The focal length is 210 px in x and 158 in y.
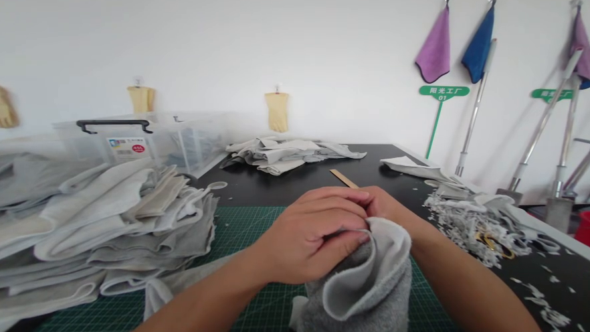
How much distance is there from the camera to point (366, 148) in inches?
47.51

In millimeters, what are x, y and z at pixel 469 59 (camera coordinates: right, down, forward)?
(978, -786, 938)

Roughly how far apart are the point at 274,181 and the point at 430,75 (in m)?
1.156

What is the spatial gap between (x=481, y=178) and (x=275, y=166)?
5.162 ft

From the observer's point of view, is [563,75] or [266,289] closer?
[266,289]

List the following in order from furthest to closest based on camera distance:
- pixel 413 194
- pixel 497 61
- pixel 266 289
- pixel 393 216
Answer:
pixel 497 61 > pixel 413 194 > pixel 266 289 > pixel 393 216

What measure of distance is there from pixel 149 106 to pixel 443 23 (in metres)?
1.765

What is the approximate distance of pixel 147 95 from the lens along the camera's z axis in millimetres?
1277

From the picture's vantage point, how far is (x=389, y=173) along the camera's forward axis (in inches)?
34.44

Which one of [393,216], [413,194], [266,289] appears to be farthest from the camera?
[413,194]

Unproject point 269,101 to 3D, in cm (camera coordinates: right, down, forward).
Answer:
(-15.1, -51.6, 121.3)

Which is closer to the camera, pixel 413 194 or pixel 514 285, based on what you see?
pixel 514 285

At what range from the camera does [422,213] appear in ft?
1.838

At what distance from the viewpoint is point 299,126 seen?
123.7 centimetres

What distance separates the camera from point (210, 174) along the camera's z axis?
36.32 inches

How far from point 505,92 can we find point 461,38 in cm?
58.4

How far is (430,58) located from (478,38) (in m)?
0.284

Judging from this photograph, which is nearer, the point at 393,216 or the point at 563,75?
the point at 393,216

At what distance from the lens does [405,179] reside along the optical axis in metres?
0.794

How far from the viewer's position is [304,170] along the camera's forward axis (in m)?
1.052

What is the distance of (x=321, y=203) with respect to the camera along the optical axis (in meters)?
0.201

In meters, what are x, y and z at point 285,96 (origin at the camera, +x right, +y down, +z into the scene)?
(-0.057, -0.556, 1.186)

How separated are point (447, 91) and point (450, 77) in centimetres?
12.1
